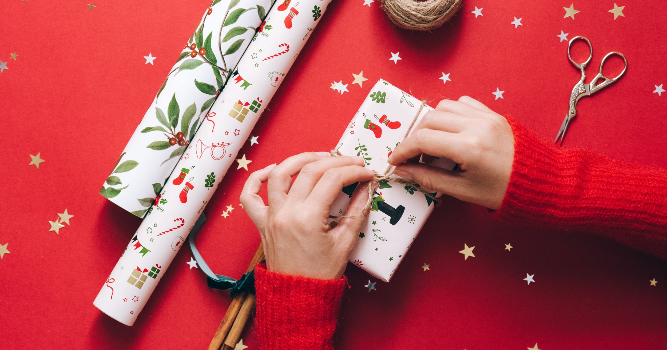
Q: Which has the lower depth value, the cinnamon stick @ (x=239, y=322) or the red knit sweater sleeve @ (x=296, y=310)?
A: The red knit sweater sleeve
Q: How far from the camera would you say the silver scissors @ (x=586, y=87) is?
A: About 0.520 m
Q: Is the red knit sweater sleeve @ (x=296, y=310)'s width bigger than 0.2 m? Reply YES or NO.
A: NO
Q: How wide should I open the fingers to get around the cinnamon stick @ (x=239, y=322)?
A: About 0.013 m
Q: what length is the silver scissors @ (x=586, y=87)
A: About 0.119 m
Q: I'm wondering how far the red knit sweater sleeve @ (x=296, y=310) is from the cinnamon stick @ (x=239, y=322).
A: About 0.102 m
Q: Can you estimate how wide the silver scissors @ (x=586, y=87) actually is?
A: About 0.050 m
